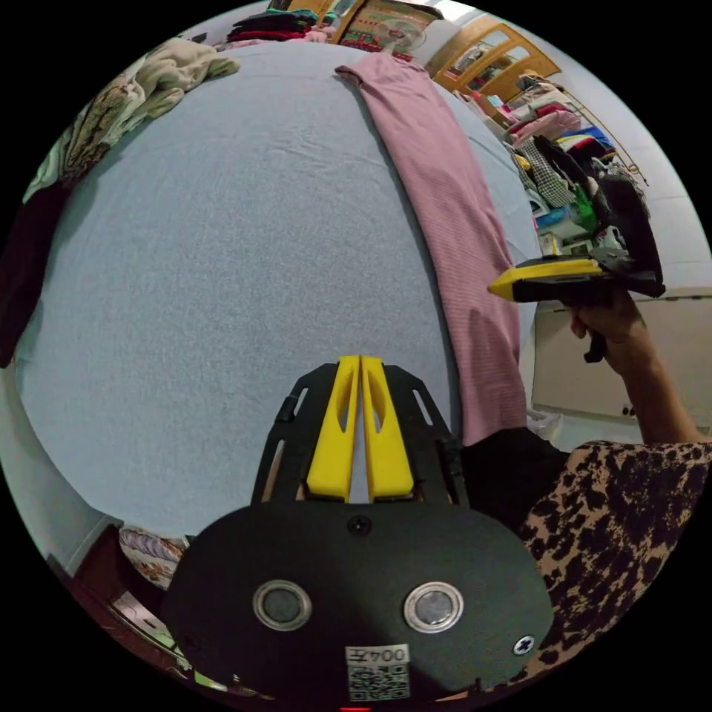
Straight-line distance, the surface at (234,196) to the surface at (229,455) (mm)?
=> My estimate is 285 millimetres.
Give the depth of the surface at (512,204) relative to the camera. (Unit: mm)
=> It's about 327 millimetres away.
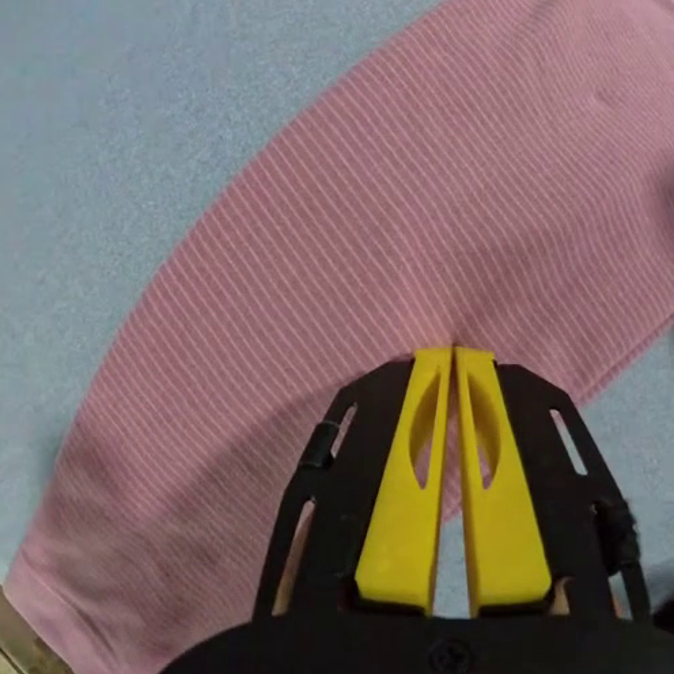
Straight-line distance, the surface at (469,321) to the surface at (559,19) (mm)?
=> My estimate is 196 millimetres.
Give the depth of the surface at (427,305) relative to the camera. (Unit: mm)
=> It's about 175 millimetres away.
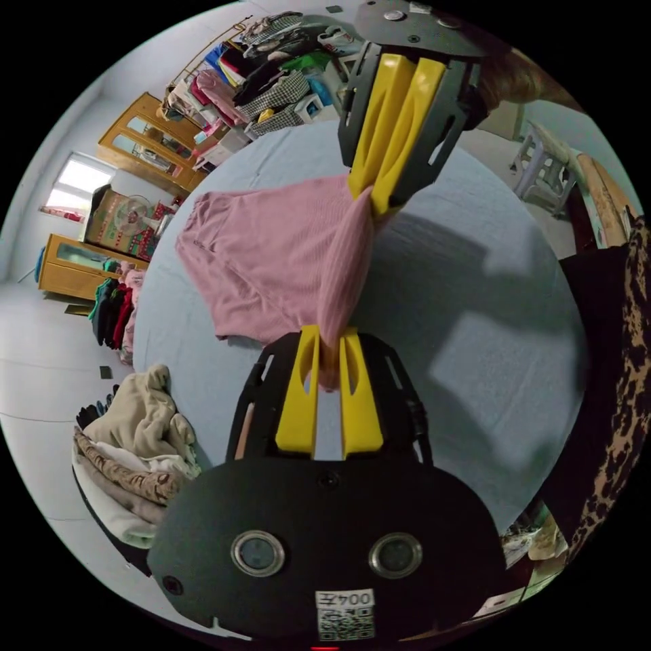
Straight-line distance, the surface at (225,213) to the surface at (213,363) (mm)?
=> My estimate is 385 millimetres.
Give the depth of the surface at (224,420) relative to the camera. (Unit: mm)
=> It's about 350 millimetres away.
